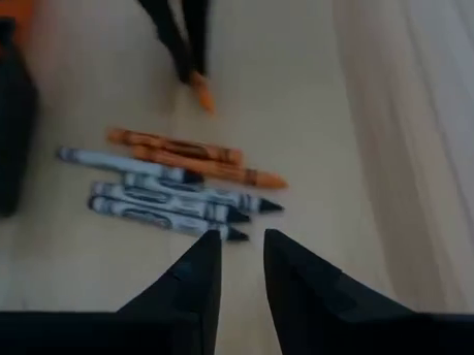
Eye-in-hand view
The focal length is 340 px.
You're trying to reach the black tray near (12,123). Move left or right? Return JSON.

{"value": "left"}

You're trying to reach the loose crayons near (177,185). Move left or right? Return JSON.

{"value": "left"}

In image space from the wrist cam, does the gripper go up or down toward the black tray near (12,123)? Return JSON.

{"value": "up"}

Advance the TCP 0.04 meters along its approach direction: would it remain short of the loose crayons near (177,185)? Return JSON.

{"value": true}

